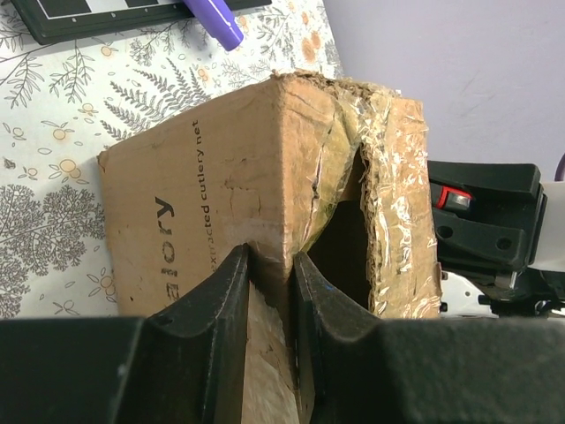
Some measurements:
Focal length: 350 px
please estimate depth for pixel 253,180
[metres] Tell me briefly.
It's 0.133 metres away.
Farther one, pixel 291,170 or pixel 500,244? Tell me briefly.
The farther one is pixel 500,244.
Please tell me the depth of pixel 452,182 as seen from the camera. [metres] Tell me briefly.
Maybe 0.229 metres.
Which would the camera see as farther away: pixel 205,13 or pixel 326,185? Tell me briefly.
Pixel 205,13, it's more distant.
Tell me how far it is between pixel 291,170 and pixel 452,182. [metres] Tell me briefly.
That's roughly 0.154 metres.
